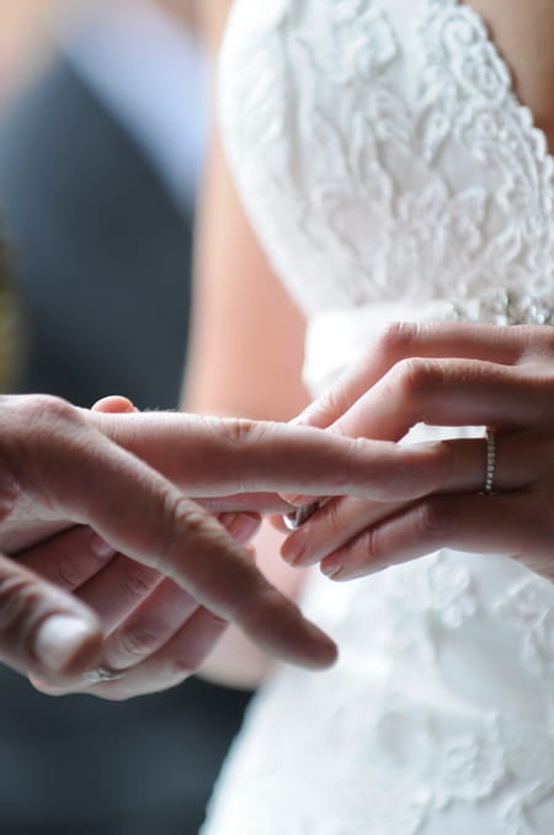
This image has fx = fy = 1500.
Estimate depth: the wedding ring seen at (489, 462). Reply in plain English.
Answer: It's 0.392 m away.
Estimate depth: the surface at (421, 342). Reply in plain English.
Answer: It's 0.405 m away.
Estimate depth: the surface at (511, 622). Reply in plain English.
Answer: It's 0.461 m away.
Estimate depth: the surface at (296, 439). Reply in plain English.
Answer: It's 0.374 m away.
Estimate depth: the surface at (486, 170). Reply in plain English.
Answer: It's 0.453 m away.
